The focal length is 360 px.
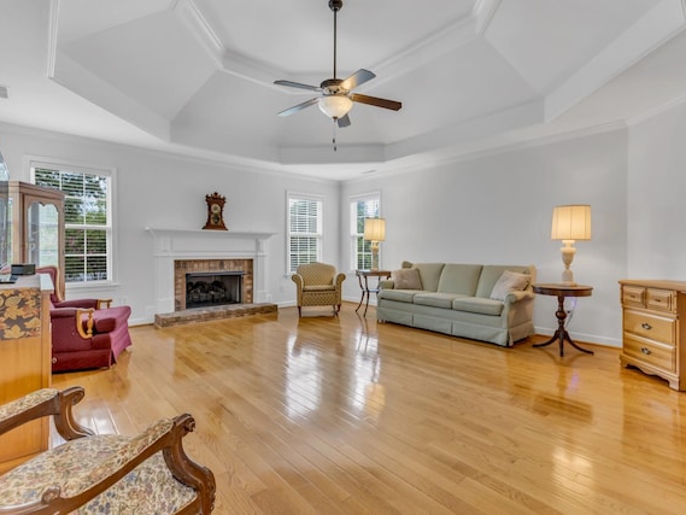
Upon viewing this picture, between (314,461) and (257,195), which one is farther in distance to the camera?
(257,195)

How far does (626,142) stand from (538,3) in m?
2.20

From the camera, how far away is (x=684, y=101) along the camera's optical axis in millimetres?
3737

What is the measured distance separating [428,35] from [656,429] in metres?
4.27

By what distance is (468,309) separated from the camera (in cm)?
477

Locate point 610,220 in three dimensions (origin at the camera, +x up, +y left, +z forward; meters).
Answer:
(0.46, -3.33, 4.54)

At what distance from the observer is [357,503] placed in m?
1.74

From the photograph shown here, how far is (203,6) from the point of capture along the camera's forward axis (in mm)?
3625

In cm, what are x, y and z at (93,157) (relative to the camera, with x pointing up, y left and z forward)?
(145, 361, 522)

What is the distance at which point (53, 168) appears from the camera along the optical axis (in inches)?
194

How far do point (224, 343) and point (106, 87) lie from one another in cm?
330

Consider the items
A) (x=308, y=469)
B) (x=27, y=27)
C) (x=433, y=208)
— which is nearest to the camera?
(x=308, y=469)

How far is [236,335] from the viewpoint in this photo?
16.3 feet

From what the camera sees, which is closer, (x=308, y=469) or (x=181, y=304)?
(x=308, y=469)

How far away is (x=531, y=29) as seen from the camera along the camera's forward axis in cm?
362

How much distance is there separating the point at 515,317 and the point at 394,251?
301 centimetres

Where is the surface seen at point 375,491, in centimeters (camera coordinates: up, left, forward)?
(-118, -16, 183)

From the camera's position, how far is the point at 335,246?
27.0 ft

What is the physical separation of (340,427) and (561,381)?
2188 mm

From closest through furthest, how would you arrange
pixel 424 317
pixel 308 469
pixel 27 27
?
pixel 308 469 < pixel 27 27 < pixel 424 317

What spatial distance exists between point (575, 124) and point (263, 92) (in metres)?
4.19

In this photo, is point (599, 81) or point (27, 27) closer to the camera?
point (27, 27)

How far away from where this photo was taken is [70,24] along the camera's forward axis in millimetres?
3218
